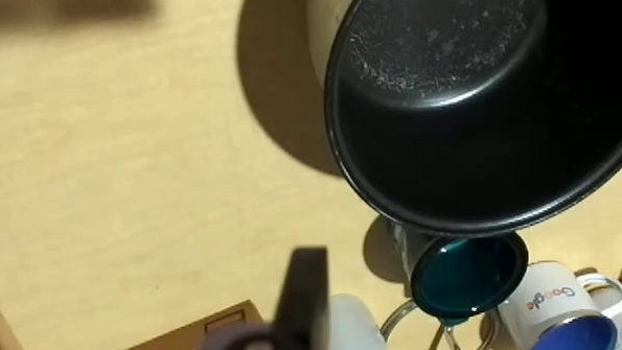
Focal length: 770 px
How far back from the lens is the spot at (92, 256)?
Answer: 0.675 m
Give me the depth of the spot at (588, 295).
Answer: 0.759 m
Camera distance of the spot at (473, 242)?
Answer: 0.655 m
